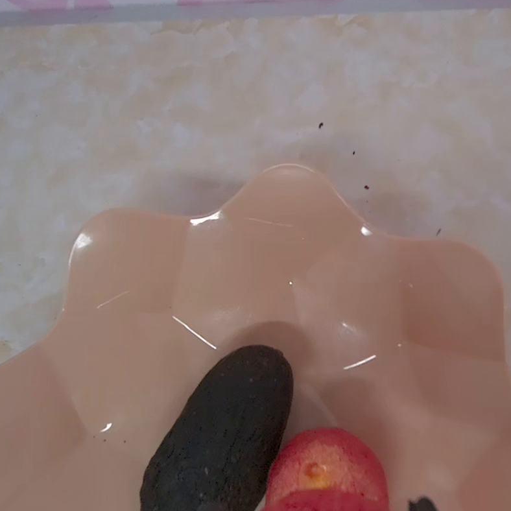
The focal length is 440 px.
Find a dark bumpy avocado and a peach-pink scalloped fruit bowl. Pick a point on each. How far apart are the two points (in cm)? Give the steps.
Dark bumpy avocado: at (210, 462), depth ≈ 18.3 cm
Peach-pink scalloped fruit bowl: at (379, 311), depth ≈ 22.1 cm
Difference across the image ≈ 9.5 cm
Depth difference = 22.1 − 18.3 = 3.8 cm
Straight-line distance = √(difference across the image² + depth difference²) = √(9.5² + 3.8²) = 10.2 cm
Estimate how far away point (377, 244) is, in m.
0.211
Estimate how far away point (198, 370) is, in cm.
23.4
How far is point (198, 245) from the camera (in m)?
0.222
